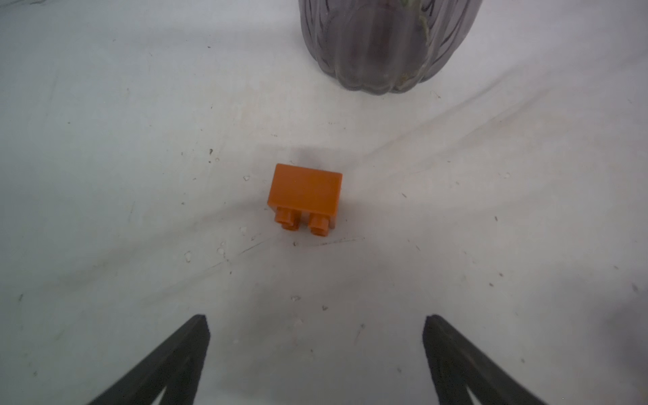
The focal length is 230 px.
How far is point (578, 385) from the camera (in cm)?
10.3
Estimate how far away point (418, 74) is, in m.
0.13
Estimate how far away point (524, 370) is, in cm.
10.6
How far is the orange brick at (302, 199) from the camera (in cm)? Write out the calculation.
Physical size ≈ 3.2 cm
Opposite edges: (269, 194), (338, 206)
Size in pixels = √((338 − 269)² + (206 − 194)²) = 70 px
Depth = focal length × physical size ÷ size in pixels = 230 × 3.2 ÷ 70 = 10.5 cm
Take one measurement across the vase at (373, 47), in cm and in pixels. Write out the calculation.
Physical size ≈ 8.9 cm
Opposite edges: (306, 47), (457, 47)
Size in pixels = 457 − 306 = 151 px
